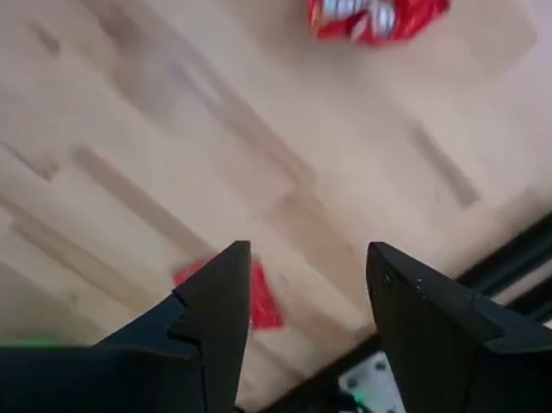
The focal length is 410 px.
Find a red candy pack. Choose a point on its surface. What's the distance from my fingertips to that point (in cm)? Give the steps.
Where the fingertips would meet: at (321, 266), depth ≈ 10.9 cm
Red candy pack: at (373, 10), depth ≈ 22.9 cm
Ahead = object depth − fingertip depth = 22.9 − 10.9 = 12.0 cm
Right of the fingertips ≈ 4.2 cm
Down from the fingertips ≈ -12.5 cm
Total distance = √(ahead² + right² + down²) = √(12.0² + 4.2² + (-12.5)²) = 17.8 cm
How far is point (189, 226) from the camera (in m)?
0.308
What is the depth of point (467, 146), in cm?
28.2
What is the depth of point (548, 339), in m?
0.061
